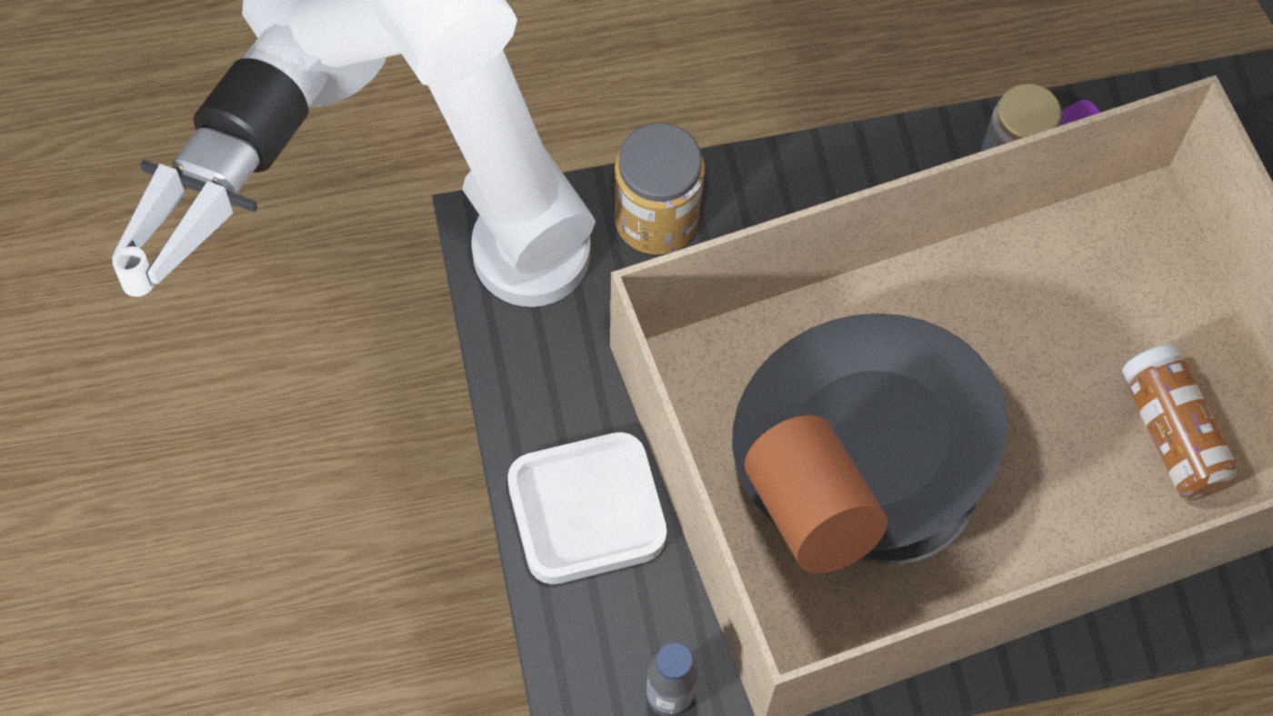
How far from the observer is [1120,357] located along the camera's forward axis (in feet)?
7.067

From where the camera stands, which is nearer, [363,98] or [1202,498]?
[1202,498]

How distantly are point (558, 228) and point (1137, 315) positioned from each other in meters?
0.578

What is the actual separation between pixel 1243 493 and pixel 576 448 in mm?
629

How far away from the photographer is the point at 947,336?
6.778 feet

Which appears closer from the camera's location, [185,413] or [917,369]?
[917,369]

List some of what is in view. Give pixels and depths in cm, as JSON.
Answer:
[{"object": "tray", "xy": [586, 508], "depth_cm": 208.6}]

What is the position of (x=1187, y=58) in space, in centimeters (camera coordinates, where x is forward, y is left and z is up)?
(298.1, -73.5, 40.0)

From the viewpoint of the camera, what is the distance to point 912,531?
196.8 cm

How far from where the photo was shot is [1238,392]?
84.34 inches

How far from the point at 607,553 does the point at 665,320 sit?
0.231 metres

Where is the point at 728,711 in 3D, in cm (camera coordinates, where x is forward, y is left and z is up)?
(201.8, -8.3, -32.0)

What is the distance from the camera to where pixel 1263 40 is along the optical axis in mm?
2993

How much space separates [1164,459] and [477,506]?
0.943 m

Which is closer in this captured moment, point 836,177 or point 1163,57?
point 836,177

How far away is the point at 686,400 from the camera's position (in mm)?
2129

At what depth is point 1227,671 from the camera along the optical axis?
8.730ft

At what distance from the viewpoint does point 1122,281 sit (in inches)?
86.03
